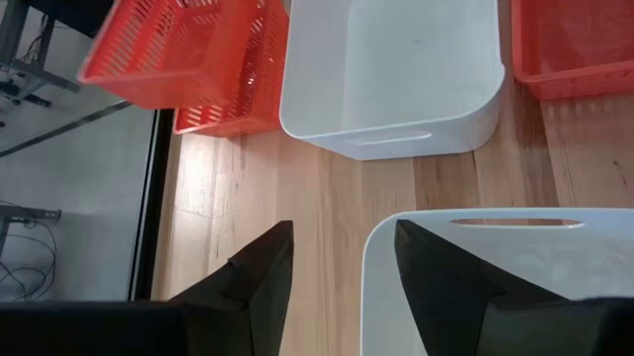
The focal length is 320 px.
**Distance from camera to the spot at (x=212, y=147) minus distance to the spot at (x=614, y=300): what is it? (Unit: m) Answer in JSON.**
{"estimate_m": 0.347}

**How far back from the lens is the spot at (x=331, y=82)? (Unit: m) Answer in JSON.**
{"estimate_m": 0.283}

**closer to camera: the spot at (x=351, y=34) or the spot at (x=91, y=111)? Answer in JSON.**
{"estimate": "spot at (x=351, y=34)"}

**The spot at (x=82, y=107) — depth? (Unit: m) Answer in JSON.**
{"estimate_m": 2.606}

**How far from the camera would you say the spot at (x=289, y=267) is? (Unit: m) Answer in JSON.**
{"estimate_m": 0.095}

